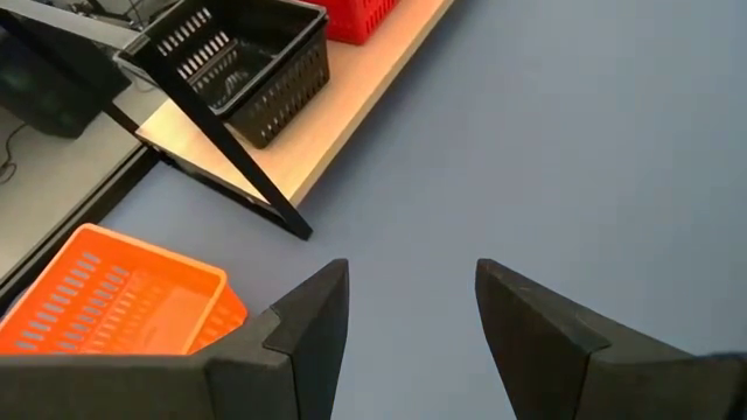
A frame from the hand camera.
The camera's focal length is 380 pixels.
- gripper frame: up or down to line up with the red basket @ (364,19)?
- up
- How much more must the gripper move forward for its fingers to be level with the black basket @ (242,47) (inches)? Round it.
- 12 in
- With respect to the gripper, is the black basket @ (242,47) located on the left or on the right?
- left
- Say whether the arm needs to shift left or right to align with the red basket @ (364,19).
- left
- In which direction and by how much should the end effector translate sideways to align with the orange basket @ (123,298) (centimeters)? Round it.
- left 22 cm
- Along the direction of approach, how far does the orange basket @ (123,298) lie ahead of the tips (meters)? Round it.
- 0.16 m
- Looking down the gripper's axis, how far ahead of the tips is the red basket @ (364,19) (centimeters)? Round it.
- 26 cm
